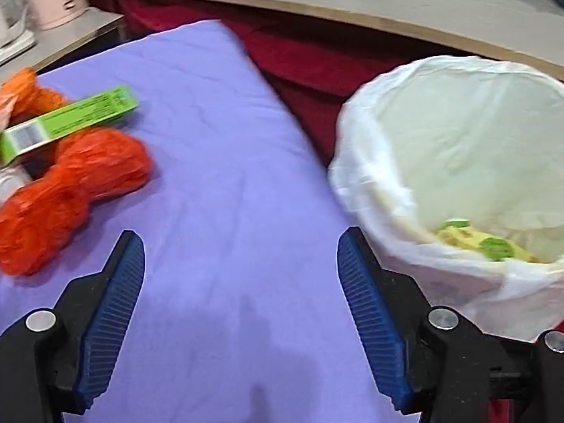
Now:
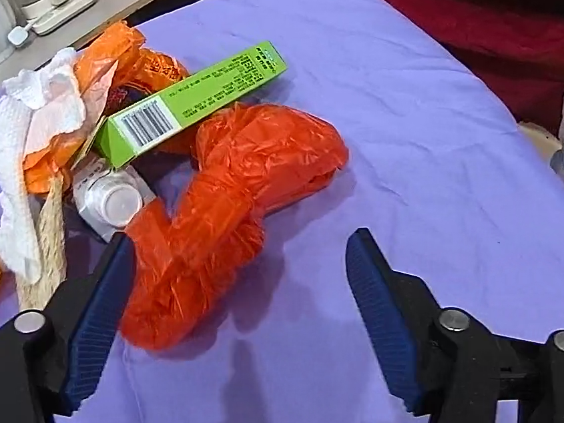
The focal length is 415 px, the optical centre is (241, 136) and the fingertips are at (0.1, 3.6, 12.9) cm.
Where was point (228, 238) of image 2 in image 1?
[58, 207]
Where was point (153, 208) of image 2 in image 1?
[21, 187]
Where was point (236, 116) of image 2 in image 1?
[81, 134]
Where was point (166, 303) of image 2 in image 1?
[18, 243]
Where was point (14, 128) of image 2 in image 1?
out of view
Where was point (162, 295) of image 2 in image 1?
[16, 238]
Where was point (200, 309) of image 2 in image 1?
[39, 250]
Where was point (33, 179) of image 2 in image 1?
out of view
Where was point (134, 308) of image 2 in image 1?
[0, 244]
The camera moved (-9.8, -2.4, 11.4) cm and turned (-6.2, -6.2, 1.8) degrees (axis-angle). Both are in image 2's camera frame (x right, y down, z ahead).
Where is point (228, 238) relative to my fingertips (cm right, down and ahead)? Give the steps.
Same point in image 1: (58, 207)
Lens distortion: too large to triangulate
Depth by eye ≈ 18.6 cm
Right of the camera = (x - centre x) · depth / focal length = (228 - 241) · 18.6 / 415 = -0.6 cm
Down from the camera = (y - centre y) · depth / focal length = (238 - 136) · 18.6 / 415 = 4.6 cm
From the fingertips = (right, down, depth) - fingertips = (-0.6, 4.6, 18.6) - (0.1, 3.6, 12.9) = (-0.7, 1.0, 5.7) cm
Is that point where the fingertips would close? no
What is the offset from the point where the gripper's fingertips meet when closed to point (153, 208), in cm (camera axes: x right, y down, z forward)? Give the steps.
Same point in image 1: (21, 187)
Lens distortion: too large to triangulate
Depth by eye ≈ 20.6 cm
Right of the camera = (x - centre x) · depth / focal length = (153 - 241) · 20.6 / 415 = -4.4 cm
Down from the camera = (y - centre y) · depth / focal length = (208 - 136) · 20.6 / 415 = 3.6 cm
From the fingertips = (right, down, depth) - fingertips = (-4.4, 3.6, 20.6) - (0.1, 3.6, 12.9) = (-4.5, 0.0, 7.7) cm
Is that point where the fingertips would close? no
